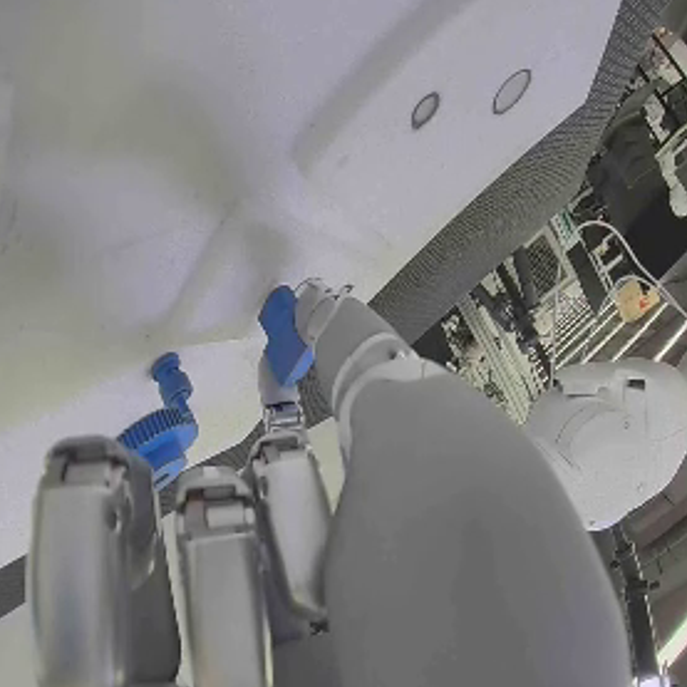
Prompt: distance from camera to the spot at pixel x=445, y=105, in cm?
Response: Close to 11.4 cm.

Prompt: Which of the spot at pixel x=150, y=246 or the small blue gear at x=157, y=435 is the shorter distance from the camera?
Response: The spot at pixel x=150, y=246 is in front.

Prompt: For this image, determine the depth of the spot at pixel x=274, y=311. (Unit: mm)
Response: Estimated at 141 mm.

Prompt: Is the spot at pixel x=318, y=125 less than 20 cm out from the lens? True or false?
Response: True.

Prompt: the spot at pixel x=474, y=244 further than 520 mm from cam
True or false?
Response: False.

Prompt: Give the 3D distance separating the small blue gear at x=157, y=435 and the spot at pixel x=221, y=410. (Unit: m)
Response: Best guess: 0.079 m.

